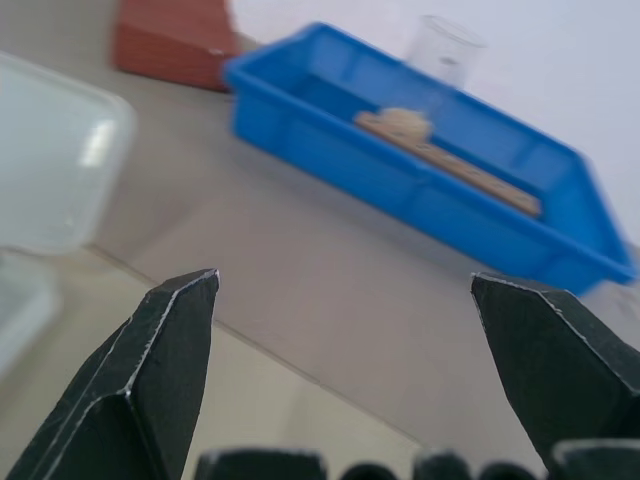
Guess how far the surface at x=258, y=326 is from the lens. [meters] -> 0.22
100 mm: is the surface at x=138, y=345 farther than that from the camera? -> No.
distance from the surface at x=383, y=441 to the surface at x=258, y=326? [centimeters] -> 9
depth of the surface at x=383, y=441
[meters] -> 0.20
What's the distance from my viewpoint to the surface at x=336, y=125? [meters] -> 0.30
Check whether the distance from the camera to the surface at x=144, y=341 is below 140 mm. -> Yes.
